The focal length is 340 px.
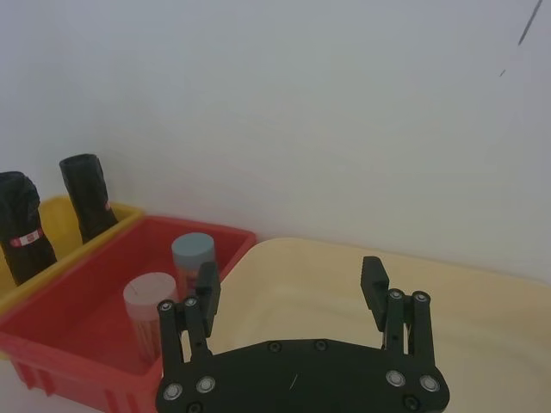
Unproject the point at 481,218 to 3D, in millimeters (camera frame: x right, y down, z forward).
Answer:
(216, 14, 354)

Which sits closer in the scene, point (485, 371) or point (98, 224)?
point (485, 371)

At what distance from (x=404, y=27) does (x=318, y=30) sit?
8.1 cm

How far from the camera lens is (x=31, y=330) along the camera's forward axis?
33.4cm

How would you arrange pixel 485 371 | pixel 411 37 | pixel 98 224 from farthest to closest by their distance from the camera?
1. pixel 98 224
2. pixel 485 371
3. pixel 411 37

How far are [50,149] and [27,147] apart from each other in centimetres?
5.6

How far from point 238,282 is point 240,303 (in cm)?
2.7

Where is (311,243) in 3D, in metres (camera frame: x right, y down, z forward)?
(0.041, 0.045, 0.414)

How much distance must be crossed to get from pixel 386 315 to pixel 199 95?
0.353 meters

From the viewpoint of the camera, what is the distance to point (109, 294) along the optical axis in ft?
1.416

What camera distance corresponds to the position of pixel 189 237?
1.353 ft

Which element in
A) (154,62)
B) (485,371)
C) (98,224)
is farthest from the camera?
(98,224)

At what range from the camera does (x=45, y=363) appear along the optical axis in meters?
0.267

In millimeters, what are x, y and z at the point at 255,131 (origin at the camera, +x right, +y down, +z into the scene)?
(-26, -90, 405)

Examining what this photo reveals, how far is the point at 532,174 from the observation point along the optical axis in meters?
0.317

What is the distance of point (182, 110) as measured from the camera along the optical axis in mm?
427

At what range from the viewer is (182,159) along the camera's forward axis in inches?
18.05

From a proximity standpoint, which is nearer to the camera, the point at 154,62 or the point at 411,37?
the point at 411,37

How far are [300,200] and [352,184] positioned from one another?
2.70 inches

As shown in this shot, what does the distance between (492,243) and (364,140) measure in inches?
6.96

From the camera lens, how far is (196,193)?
1.550 ft

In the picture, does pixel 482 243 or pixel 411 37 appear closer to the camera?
pixel 411 37

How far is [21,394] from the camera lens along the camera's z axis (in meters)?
0.320
